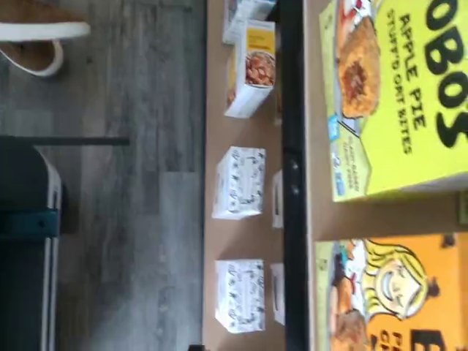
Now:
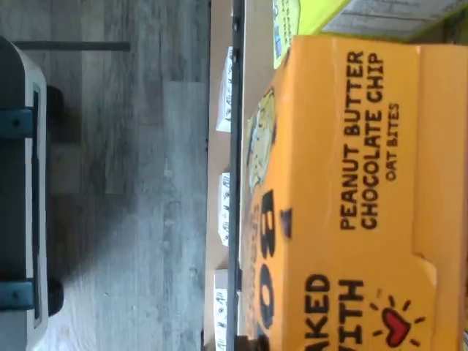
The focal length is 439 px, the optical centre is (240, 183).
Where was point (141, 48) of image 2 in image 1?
[139, 143]
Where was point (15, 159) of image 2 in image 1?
[37, 257]
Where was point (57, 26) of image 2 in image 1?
[59, 123]
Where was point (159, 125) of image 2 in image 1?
[155, 213]
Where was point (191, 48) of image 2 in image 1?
[185, 142]
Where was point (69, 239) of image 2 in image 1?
[62, 330]
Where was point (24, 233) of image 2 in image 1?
[42, 330]
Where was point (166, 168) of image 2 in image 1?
[161, 254]
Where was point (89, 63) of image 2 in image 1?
[89, 157]
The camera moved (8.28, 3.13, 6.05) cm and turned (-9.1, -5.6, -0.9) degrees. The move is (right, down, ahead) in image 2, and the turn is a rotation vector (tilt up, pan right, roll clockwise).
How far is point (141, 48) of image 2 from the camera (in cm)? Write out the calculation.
Same point in image 1: (139, 143)
Lens distortion: small
With the camera's turn undone = (139, 143) rotated by (9.1, 5.6, 0.9) degrees = (182, 71)
Shift in x = 182 - 141 = 41 px
Pixels from centre = 182 - 240 = -58 px
Depth = (focal length * move right - pixels from centre * move ahead) / shift = (439 * 8.28 - (-58) * 6.05) / 41 = (3634.92 - (-350.9)) / 41 = 3985.82 / 41 = 97.2 cm
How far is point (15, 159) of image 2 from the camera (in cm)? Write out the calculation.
Same point in image 1: (37, 257)
Lens distortion: small
With the camera's turn undone = (37, 257) rotated by (9.1, 5.6, 0.9) degrees = (89, 182)
Shift in x = 89 - 15 = 74 px
Pixels from centre = 89 - 240 = -151 px
Depth = (focal length * move right - pixels from centre * move ahead) / shift = (439 * 8.28 - (-151) * 6.05) / 74 = (3634.92 - (-913.55)) / 74 = 4548.47 / 74 = 61.5 cm
